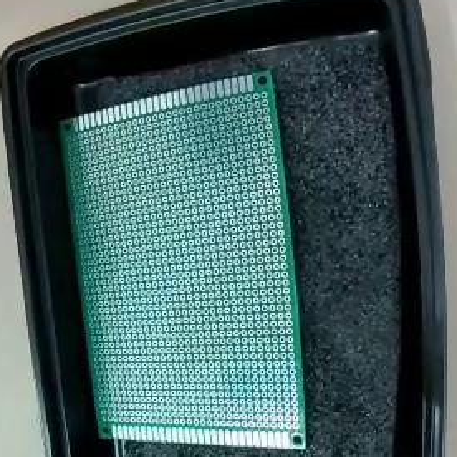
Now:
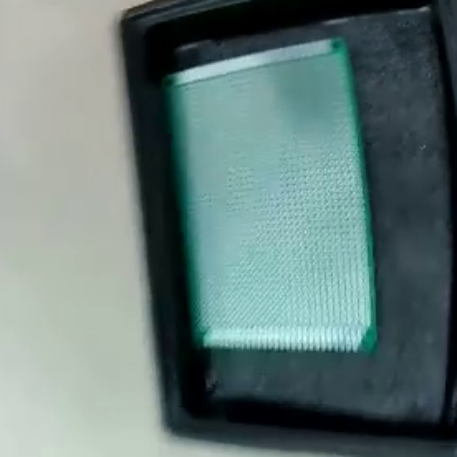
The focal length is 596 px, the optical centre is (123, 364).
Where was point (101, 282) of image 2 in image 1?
out of view
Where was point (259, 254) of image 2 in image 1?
[168, 335]
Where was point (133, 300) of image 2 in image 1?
[28, 382]
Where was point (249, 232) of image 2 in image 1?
[156, 309]
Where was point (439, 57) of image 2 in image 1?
[389, 92]
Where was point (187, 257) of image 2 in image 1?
[85, 337]
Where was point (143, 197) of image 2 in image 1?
[30, 269]
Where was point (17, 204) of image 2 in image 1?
out of view
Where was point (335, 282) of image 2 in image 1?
[259, 370]
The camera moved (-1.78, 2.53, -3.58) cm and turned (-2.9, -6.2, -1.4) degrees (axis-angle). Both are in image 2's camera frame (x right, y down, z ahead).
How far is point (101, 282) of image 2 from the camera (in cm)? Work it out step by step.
Match in image 1: out of view, so can't triangulate
Depth by eye ≈ 29.7 cm
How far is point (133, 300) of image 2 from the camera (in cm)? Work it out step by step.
Match in image 1: (28, 382)
Lens distortion: small
Without the rotation = (28, 382) rotated by (2.9, 6.2, 1.4) degrees = (93, 350)
Parallax in y = 350 - 300 = 50 px
Pixels from centre = 350 - 364 = -14 px
Depth = (focal length * move down - pixels from centre * move ahead) / parallax = (596 * 2.53 - (-14) * (-3.58)) / 50 = (1507.88 - 50.12) / 50 = 1457.76 / 50 = 29.2 cm
